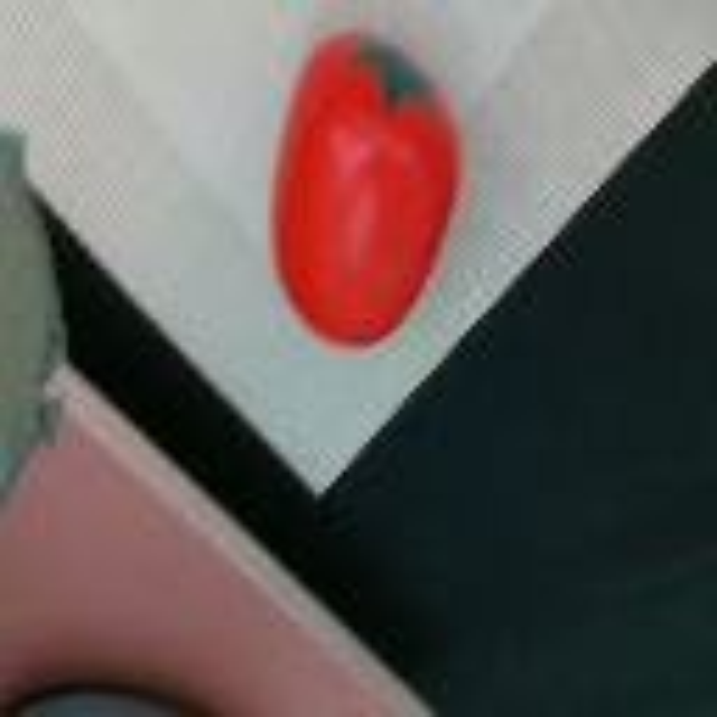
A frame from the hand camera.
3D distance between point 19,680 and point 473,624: 0.161 metres
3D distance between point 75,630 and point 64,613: 0.006 metres
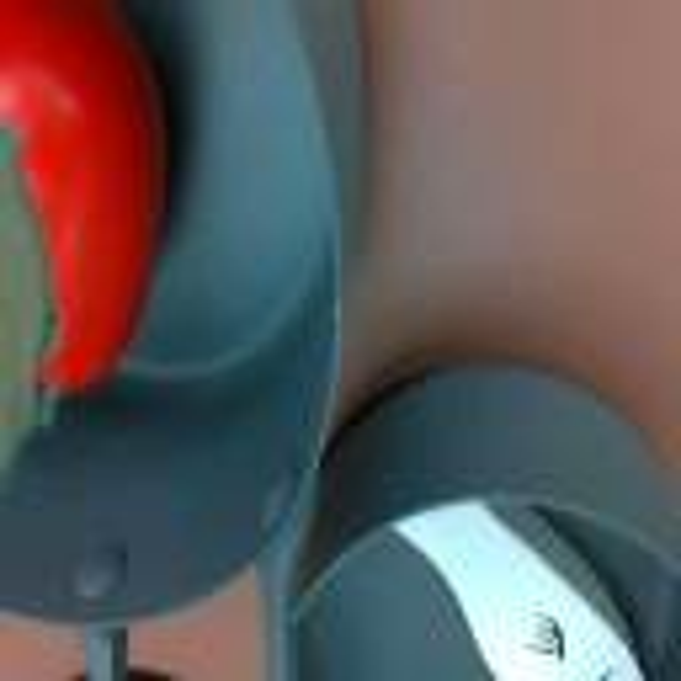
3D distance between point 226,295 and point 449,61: 0.081 metres
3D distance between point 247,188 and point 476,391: 0.079 metres
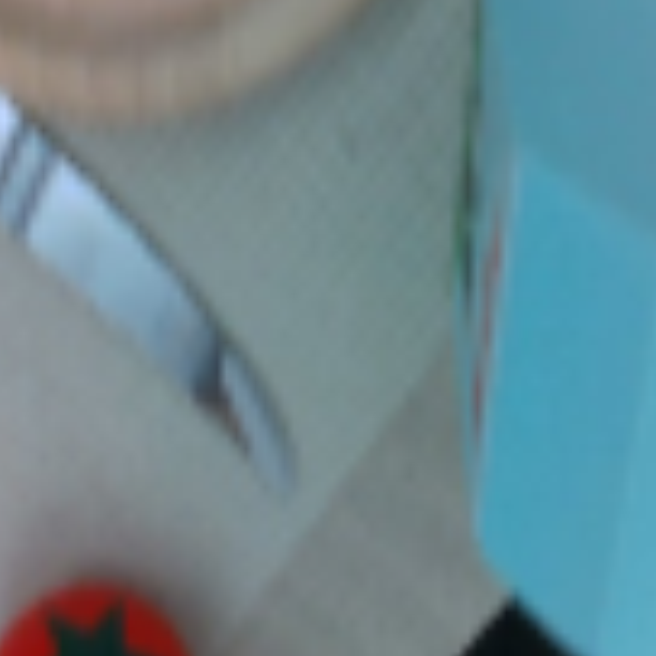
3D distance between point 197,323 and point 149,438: 0.022 metres
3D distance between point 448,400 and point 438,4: 0.057 metres
